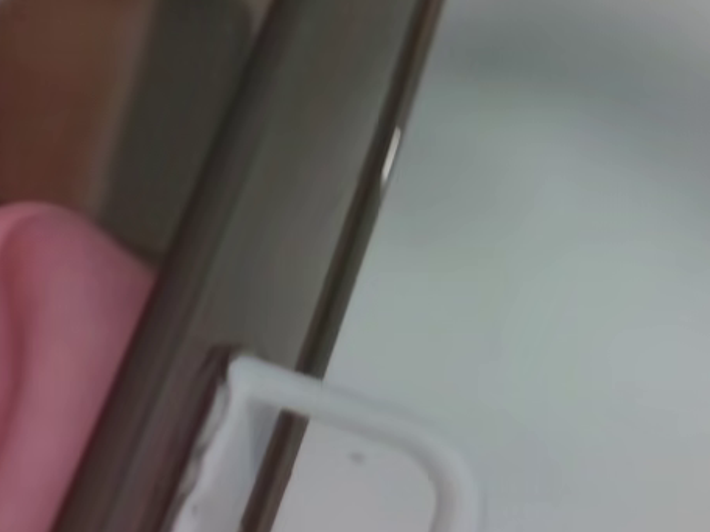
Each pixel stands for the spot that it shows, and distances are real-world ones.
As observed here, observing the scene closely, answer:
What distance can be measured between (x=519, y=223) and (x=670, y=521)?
0.127 metres

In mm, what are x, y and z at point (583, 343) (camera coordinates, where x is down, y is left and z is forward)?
(30, -88, 367)

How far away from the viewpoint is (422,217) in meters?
0.373

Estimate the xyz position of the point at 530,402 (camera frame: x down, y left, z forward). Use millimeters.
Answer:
(53, -68, 366)

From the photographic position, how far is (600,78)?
0.373 metres

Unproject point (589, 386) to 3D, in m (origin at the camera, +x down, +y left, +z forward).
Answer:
(0.047, -0.090, 0.366)

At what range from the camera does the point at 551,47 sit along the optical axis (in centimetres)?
37.5

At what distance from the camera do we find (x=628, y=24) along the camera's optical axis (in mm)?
374

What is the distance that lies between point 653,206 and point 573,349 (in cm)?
6.4

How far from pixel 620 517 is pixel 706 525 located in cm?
3.2

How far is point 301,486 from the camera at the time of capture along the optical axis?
0.368 metres

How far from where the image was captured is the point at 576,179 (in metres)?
0.371

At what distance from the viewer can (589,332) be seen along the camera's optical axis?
36.7 centimetres

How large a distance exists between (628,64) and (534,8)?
1.68 inches

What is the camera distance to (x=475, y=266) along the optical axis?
1.216ft

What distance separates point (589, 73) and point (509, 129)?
38 mm

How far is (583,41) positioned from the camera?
0.374 metres

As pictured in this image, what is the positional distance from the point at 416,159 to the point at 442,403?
9.6cm
